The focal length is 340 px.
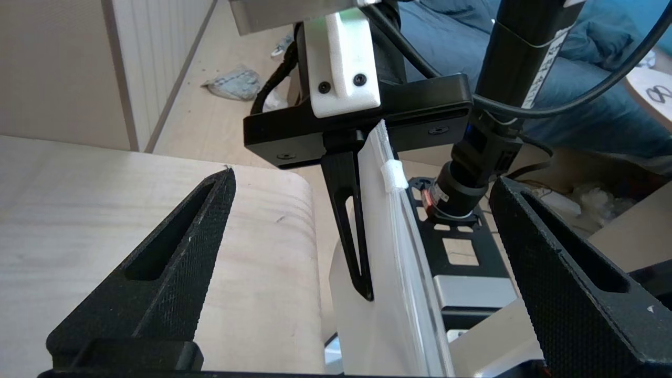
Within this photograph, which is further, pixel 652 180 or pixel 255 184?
pixel 652 180

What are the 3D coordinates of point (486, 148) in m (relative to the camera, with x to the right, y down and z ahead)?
(0.217, -0.068, 0.494)

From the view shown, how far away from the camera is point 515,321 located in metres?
0.352

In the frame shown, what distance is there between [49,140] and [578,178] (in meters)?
2.187

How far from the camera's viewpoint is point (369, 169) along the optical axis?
0.149 meters

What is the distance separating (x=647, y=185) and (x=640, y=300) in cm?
235.3

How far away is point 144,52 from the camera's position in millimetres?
1060

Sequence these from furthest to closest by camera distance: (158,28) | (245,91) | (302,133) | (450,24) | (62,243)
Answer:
1. (245,91)
2. (450,24)
3. (158,28)
4. (62,243)
5. (302,133)

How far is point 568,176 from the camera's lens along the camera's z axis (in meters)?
1.818

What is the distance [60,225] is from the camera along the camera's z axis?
10.67 inches

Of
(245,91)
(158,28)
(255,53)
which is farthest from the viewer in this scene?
(255,53)

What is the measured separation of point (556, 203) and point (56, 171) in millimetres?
1997

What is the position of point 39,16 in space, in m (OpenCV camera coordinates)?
(-0.211, -0.127, 0.238)

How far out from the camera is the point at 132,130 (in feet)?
1.066

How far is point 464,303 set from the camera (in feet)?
1.675

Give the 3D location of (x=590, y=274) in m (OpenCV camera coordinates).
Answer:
(0.061, 0.019, 0.081)

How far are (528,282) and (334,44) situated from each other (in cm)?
11.7

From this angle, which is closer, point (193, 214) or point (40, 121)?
point (193, 214)

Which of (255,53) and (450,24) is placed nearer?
(450,24)

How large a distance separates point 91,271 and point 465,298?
47.3 centimetres

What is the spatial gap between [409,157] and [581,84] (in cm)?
79.5

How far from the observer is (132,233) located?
28.3 centimetres

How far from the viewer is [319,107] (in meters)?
0.157
